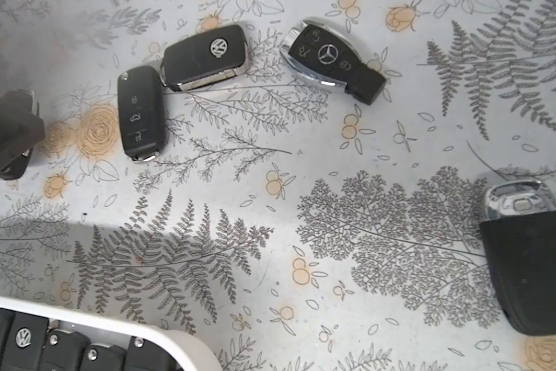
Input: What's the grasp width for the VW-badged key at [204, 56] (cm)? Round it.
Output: 4 centimeters
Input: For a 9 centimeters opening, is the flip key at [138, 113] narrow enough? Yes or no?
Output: yes
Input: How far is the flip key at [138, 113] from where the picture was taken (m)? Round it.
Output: 0.26 meters
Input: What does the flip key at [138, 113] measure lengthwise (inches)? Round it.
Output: 3 inches
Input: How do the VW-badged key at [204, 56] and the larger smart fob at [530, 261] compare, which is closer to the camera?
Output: the larger smart fob
